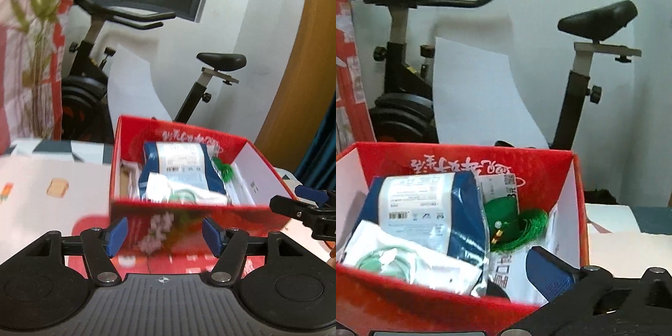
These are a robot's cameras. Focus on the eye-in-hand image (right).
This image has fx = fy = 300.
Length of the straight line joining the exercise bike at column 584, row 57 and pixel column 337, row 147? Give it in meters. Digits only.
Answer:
0.750
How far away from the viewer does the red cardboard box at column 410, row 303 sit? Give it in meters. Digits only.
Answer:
0.177
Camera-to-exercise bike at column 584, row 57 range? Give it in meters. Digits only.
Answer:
0.813
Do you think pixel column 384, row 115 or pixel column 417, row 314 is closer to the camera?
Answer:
pixel column 417, row 314
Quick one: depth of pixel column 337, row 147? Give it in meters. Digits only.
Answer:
0.744
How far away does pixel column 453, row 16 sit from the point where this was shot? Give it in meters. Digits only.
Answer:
1.077
